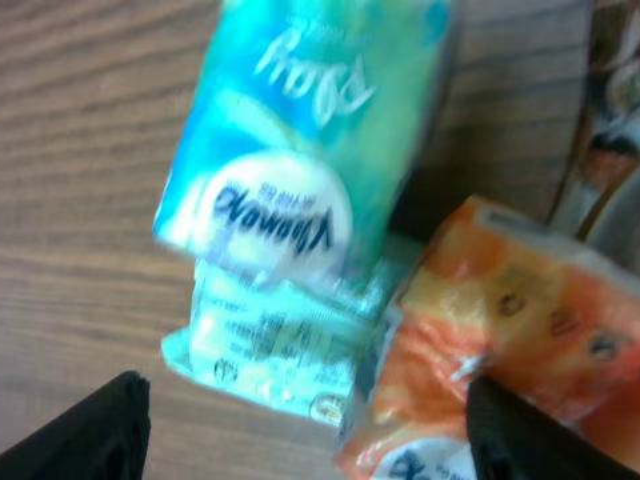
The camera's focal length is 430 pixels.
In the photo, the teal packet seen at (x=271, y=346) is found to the left of the gripper.
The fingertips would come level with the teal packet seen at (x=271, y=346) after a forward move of 3.5cm.
